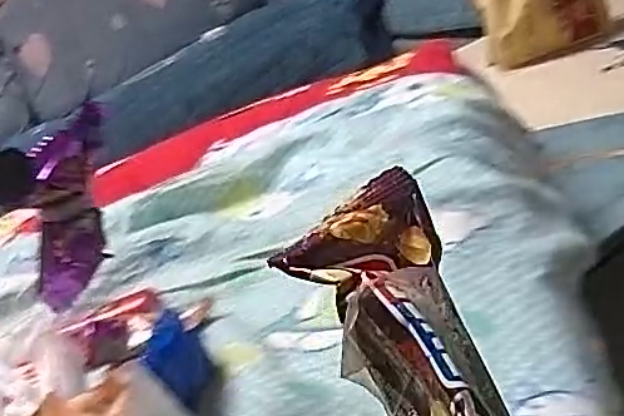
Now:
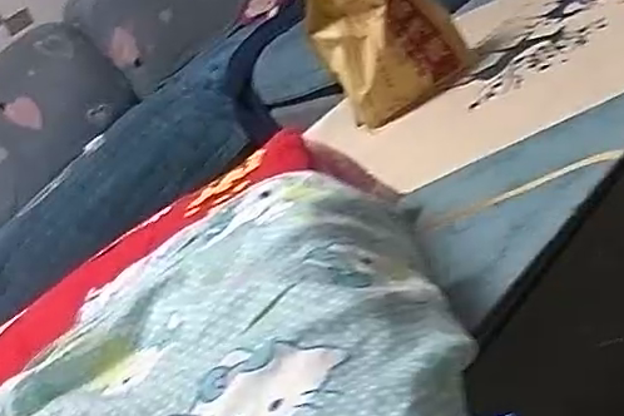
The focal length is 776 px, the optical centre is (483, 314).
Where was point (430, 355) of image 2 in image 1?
[562, 243]
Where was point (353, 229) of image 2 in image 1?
[499, 132]
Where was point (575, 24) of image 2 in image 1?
out of view
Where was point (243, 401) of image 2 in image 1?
hidden
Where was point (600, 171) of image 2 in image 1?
out of view
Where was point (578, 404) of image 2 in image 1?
out of view
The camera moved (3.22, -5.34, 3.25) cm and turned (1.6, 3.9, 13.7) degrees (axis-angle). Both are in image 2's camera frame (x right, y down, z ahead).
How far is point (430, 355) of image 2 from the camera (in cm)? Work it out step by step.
Same point in image 1: (562, 243)
Lens distortion: small
With the camera's turn undone = (562, 243) rotated by (-1.6, -3.9, -13.7) degrees = (493, 255)
Shift in y = 255 - 355 = -100 px
Pixels from centre = 255 - 314 = -59 px
Depth = (focal length * move down - pixels from centre * move ahead) / shift = (776 * (-5.34) - (-59) * 3.25) / (-100) = (-4143.84 - (-191.75)) / (-100) = -3952.09 / (-100) = 39.5 cm
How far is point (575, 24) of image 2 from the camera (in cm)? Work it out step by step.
Same point in image 1: out of view, so can't triangulate
Depth: about 109.1 cm
